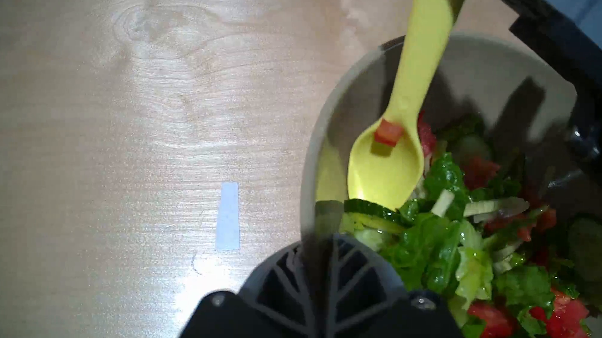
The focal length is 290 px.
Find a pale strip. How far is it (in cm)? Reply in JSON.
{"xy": [228, 216], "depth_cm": 17.2}
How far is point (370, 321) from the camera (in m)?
0.076
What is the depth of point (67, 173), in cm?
15.9
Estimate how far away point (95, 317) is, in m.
0.129
